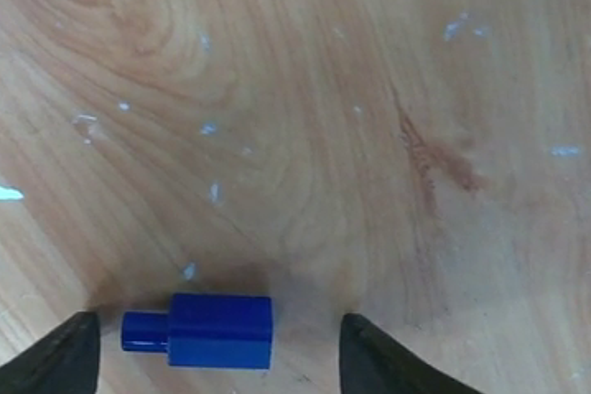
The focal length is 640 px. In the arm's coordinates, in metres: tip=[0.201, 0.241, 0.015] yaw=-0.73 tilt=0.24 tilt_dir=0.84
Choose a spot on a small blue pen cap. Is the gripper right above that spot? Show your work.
Small blue pen cap: at (203, 330)
Spot straight below the gripper: (196, 326)
Offset right in the image ≈ 0.002 m
Offset up in the image ≈ 0.006 m
Image right, in the arm's axes = (cos(yaw), sin(yaw)) = (cos(-0.73), sin(-0.73)) = (0.745, -0.667)
Image up, in the arm's axes = (-sin(yaw), cos(yaw)) = (0.667, 0.745)
Move = offset right · image right + offset up · image up = 0.002 · (0.745, -0.667) + 0.006 · (0.667, 0.745) = (0.005, 0.003) m
New position = tip + move = (0.201, 0.241) + (0.005, 0.003) = (0.206, 0.244) m
Distance to move = √(0.005² + 0.003²) = 0.006 m
Lined up (within 0.02 m)? 0.006 < 0.02, so yes
